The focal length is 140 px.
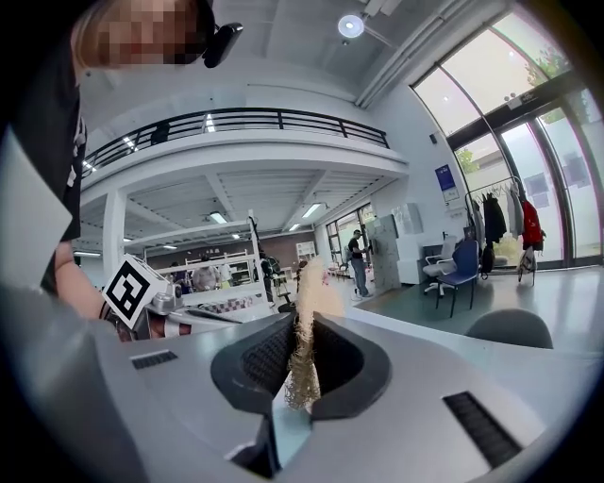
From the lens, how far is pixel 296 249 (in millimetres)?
4987

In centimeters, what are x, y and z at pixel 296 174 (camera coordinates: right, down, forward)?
(-16.4, -130.7, 255.2)

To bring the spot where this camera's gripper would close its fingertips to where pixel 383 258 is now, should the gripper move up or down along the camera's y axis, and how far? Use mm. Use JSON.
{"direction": "down", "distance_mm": 351}

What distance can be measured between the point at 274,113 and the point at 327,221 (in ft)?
11.581

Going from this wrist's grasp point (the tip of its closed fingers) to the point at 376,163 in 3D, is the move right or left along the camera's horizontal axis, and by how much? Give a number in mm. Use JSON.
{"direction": "right", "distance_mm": 1344}

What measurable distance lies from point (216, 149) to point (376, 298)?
375.1 centimetres

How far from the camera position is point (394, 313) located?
5.798 feet

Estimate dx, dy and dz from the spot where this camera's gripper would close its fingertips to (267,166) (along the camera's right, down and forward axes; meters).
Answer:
(-0.529, -1.130, 1.730)

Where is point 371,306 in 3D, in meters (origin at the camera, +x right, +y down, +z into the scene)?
(1.242, 1.202, 2.407)

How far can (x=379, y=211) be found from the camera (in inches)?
143.34

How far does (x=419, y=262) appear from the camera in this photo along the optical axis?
91.56 inches

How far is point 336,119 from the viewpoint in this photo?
246.2 cm

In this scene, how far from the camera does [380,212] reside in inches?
142.27

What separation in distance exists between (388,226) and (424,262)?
1.103 metres

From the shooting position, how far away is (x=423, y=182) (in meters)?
2.343

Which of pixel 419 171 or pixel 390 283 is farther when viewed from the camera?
pixel 390 283

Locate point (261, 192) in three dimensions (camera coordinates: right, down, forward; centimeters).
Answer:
(-96.2, -109.7, 297.4)

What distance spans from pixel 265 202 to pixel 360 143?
252.4 centimetres

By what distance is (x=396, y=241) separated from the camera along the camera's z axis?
278.9 centimetres

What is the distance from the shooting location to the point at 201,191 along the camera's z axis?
2261 mm

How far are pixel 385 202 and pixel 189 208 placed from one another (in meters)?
4.865

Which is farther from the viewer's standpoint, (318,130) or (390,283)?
(390,283)

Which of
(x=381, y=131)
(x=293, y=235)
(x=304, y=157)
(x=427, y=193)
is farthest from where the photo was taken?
(x=293, y=235)

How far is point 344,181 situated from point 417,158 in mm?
1754

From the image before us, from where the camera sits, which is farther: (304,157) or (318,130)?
(318,130)

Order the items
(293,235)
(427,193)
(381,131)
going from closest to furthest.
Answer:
(427,193)
(381,131)
(293,235)

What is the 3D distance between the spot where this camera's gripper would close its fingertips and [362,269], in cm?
355.4
